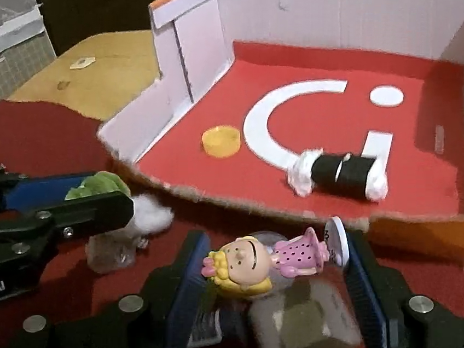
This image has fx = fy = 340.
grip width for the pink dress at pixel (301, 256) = 0.7 inches
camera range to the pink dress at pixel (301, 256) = 4.3 inches
